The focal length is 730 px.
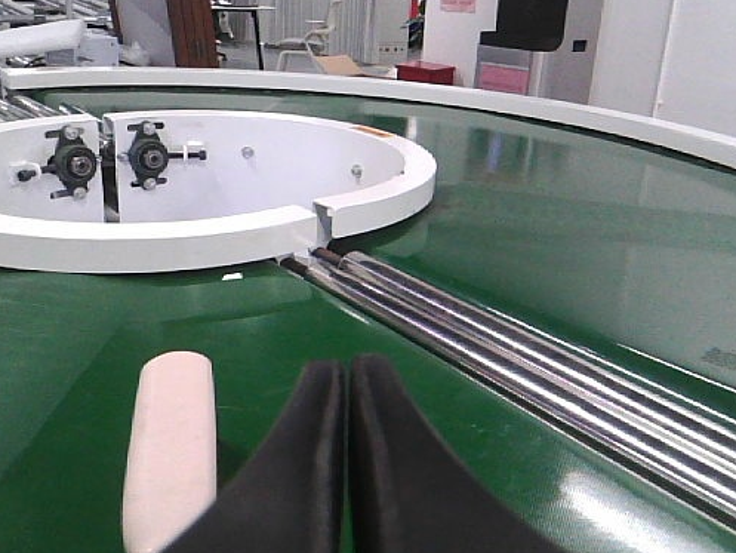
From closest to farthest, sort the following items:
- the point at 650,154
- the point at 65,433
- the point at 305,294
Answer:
the point at 65,433 → the point at 305,294 → the point at 650,154

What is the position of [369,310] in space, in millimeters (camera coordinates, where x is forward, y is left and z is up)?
(604, -1, -28)

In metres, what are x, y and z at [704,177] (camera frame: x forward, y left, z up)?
(1.094, -0.492, 0.147)

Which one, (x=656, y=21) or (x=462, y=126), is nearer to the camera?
(x=462, y=126)

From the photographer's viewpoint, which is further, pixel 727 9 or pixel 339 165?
pixel 727 9

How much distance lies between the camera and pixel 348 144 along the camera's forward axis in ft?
3.578

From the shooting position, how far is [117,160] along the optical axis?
3.593 ft

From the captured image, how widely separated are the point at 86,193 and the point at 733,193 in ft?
2.976

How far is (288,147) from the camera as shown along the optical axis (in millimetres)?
1142

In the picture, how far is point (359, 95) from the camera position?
1658mm

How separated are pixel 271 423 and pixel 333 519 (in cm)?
37.3

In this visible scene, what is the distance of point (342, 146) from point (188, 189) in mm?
262

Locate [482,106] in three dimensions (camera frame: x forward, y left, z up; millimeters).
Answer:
(1548, -243, 363)

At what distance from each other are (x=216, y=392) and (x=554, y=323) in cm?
28.1

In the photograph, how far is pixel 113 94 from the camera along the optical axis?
4.964 feet

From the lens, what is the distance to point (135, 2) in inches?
84.12

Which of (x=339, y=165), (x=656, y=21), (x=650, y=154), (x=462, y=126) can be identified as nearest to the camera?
(x=339, y=165)

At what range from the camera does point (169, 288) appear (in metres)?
0.614

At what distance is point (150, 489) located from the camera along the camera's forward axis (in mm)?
305

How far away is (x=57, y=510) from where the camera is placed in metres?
0.370

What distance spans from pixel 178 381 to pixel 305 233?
0.329 metres

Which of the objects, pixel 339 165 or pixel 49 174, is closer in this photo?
pixel 49 174

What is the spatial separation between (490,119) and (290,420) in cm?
141.6
